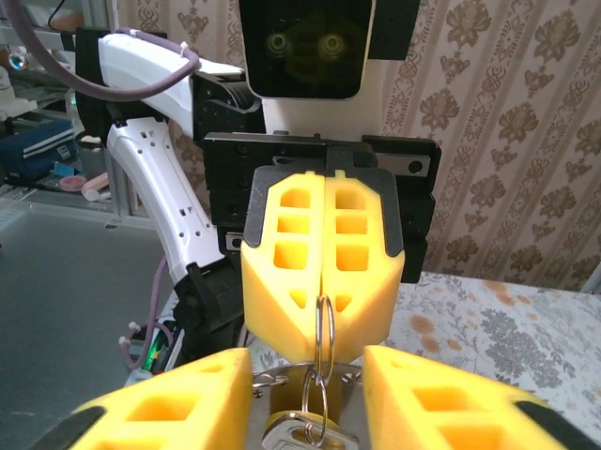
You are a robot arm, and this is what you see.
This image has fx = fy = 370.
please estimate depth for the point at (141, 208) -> around 29.1in
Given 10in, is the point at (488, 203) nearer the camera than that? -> nope
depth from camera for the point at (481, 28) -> around 22.1in
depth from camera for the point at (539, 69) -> around 23.1in
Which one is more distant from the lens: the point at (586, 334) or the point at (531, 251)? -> the point at (531, 251)
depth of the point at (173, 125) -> around 25.7in
